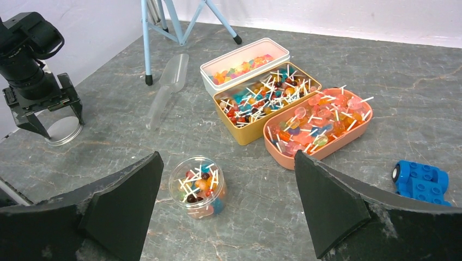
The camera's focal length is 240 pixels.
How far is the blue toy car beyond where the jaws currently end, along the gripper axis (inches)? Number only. 2.6
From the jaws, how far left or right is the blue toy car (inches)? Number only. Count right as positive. 10.2
